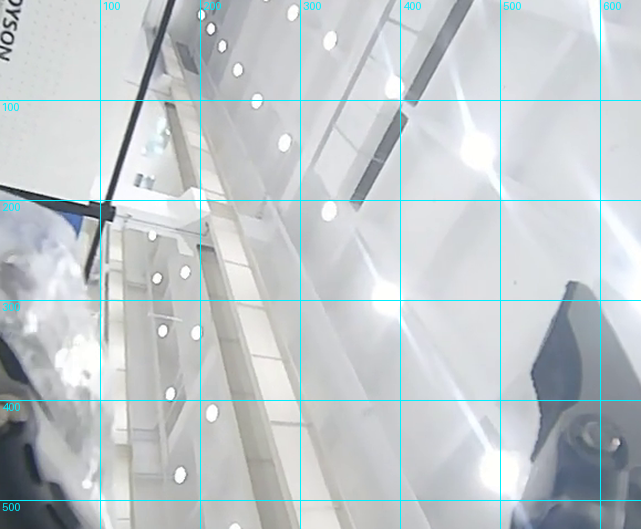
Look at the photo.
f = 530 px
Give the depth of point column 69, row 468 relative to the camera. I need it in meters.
0.08

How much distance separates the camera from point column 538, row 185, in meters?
5.21

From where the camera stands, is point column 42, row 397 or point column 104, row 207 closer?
point column 42, row 397

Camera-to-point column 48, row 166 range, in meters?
2.27

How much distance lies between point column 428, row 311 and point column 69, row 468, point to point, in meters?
5.91

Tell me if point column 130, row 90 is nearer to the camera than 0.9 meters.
no

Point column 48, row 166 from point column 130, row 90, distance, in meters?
0.50

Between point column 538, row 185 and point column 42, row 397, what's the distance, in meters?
5.62

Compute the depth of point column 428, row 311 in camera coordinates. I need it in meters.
5.84

